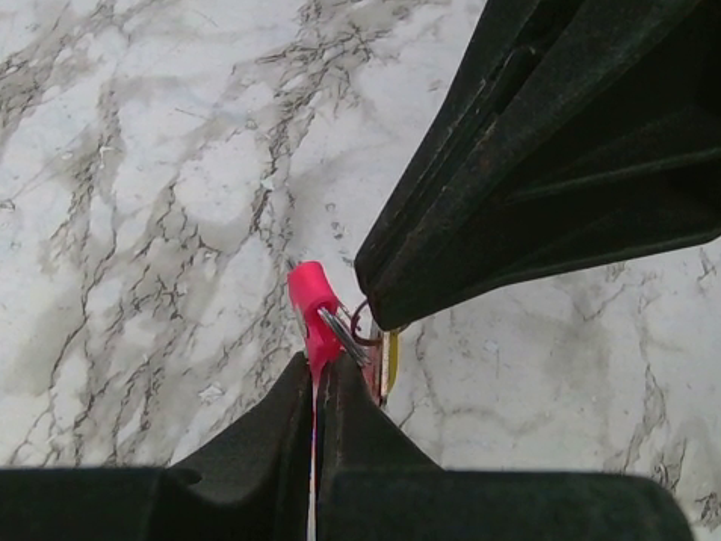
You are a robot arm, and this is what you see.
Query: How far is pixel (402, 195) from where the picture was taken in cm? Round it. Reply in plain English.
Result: It's 12 cm away.
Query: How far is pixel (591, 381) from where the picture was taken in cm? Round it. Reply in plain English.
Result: It's 31 cm away.
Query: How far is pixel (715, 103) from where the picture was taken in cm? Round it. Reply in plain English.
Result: It's 12 cm away.
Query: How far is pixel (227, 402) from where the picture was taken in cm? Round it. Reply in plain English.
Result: It's 27 cm away.
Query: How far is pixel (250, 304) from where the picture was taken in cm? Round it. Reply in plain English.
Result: It's 29 cm away.
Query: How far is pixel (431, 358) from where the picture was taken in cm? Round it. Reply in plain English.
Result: It's 30 cm away.
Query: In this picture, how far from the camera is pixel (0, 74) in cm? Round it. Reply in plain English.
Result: 34 cm from the camera.
